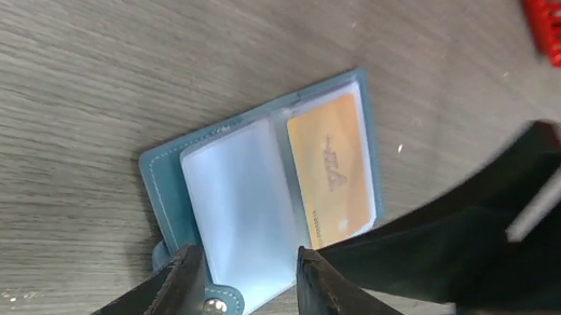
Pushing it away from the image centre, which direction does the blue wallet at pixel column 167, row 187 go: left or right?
left
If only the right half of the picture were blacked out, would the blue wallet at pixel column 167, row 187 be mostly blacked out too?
no
